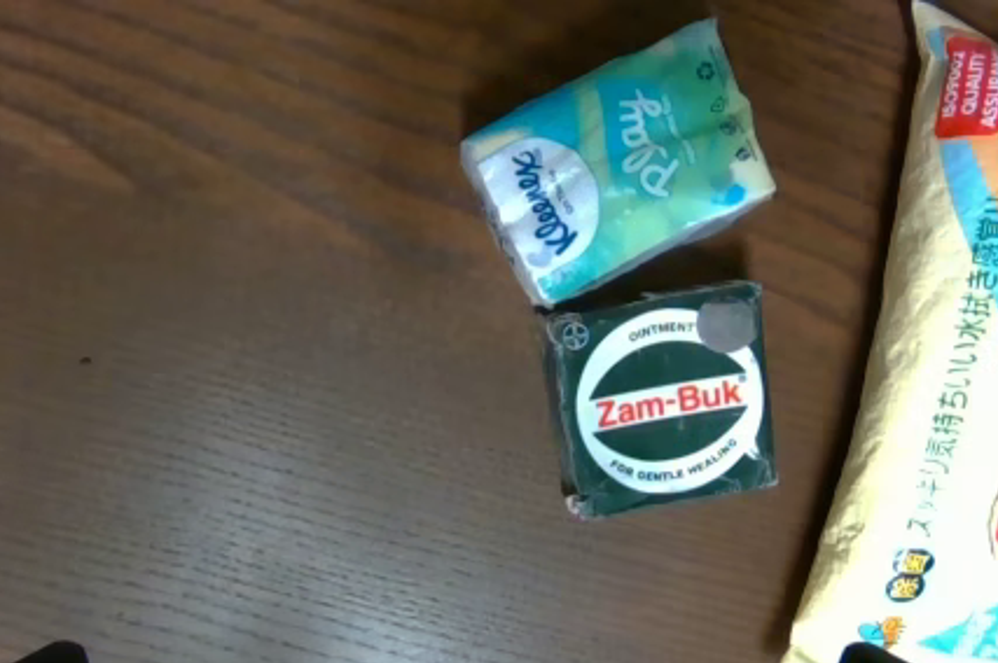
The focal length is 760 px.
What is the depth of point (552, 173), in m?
0.20
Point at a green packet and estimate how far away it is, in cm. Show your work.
Pixel: (618, 166)
Edges: (492, 226), (748, 107)
Size in pixels = √((748 - 492)² + (226 - 107)²) = 282 px
Physical size ≈ 7.6 cm
Depth = focal length · physical size / size in pixels = 760 · 7.6 / 282 = 20.5 cm
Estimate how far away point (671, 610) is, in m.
0.26
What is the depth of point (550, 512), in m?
0.26
